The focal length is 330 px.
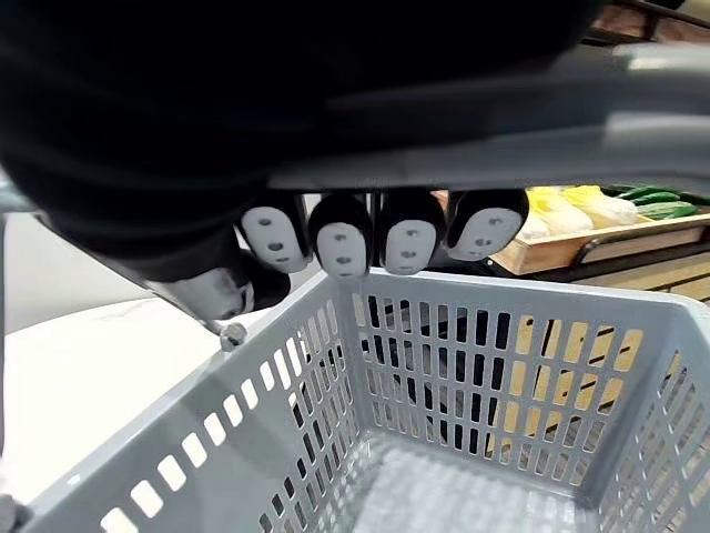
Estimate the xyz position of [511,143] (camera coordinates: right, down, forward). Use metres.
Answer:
(0.027, -0.022, 0.055)

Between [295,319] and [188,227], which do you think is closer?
[188,227]

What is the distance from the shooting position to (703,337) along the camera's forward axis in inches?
6.79

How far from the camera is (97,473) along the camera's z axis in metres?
0.124

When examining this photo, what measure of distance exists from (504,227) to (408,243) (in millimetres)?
22

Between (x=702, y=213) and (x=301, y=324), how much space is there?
87.9 centimetres

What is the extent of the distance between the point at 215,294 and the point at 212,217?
3.0 centimetres

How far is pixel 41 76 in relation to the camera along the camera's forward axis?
0.042 m

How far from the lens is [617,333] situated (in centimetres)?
22.9

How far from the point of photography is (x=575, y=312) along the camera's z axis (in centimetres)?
23.7

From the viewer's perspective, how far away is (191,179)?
0.191 ft

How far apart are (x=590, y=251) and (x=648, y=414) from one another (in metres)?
0.438

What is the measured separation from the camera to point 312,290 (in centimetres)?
26.7

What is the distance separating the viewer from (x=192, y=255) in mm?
75

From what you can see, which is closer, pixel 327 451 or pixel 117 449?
pixel 117 449

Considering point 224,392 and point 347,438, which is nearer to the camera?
point 224,392

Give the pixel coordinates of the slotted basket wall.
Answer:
(477, 365)

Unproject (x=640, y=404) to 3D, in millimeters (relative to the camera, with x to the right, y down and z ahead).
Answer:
(196, 83, 221)
